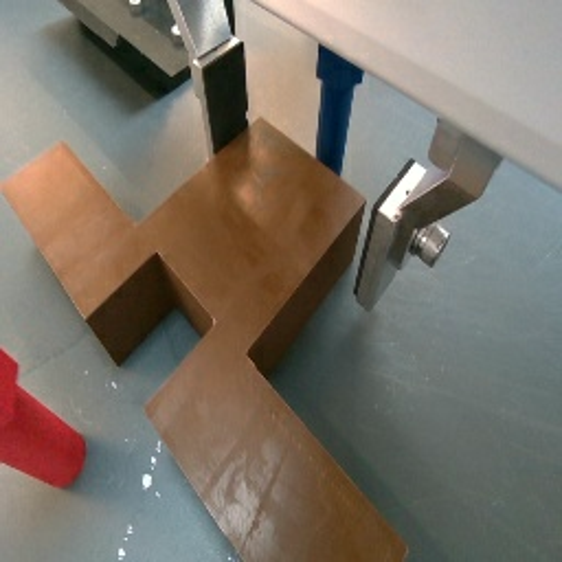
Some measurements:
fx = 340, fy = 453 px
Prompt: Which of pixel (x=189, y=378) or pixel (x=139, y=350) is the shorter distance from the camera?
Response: Pixel (x=189, y=378)

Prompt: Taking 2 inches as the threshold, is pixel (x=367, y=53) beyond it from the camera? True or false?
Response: True

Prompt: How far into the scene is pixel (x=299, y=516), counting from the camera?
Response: ~3.4 inches

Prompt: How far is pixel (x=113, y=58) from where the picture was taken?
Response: ~9.4 inches

